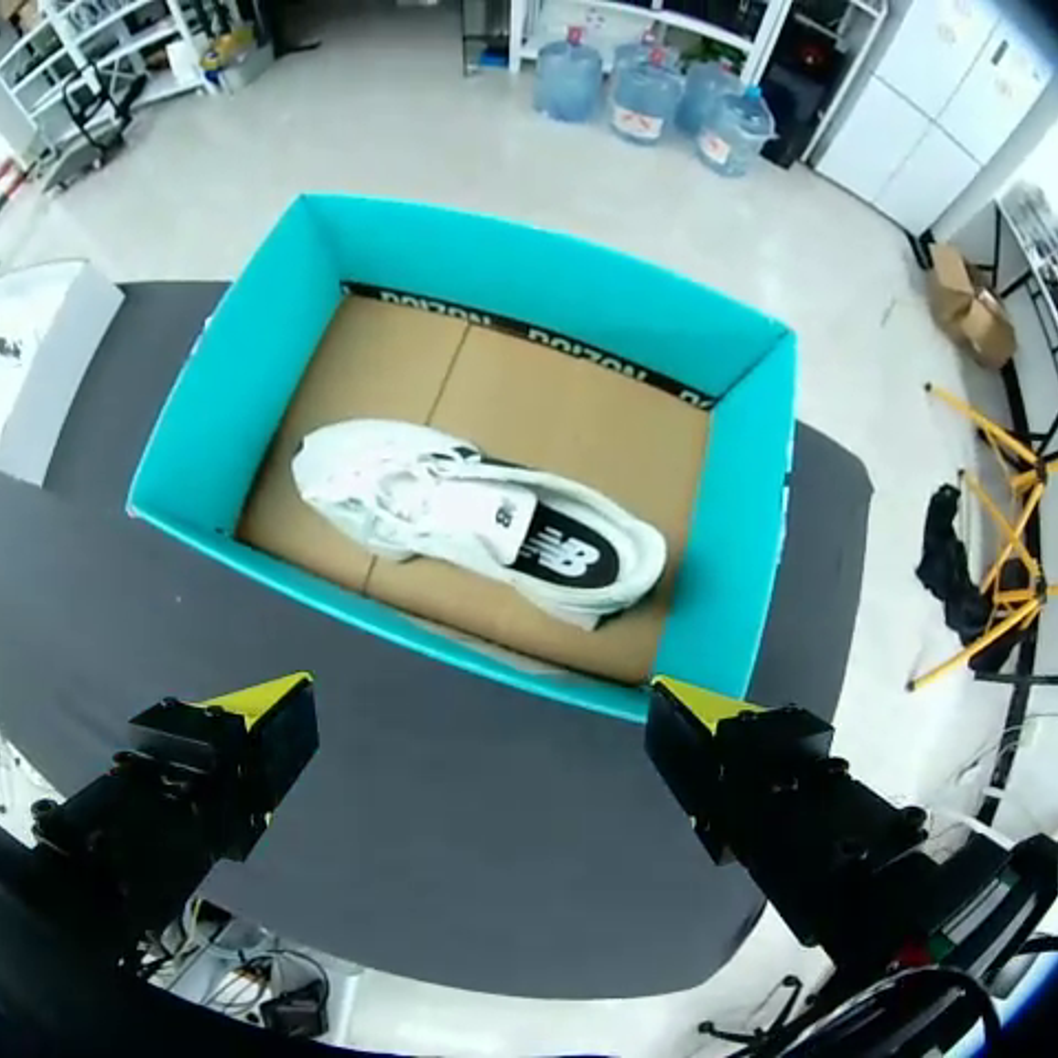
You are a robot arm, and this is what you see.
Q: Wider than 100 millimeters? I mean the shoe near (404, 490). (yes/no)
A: No.
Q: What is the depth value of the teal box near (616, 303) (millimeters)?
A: 325 millimeters.
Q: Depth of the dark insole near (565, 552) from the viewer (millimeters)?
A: 340 millimeters.
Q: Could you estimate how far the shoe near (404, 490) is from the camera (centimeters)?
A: 31.3 centimeters.
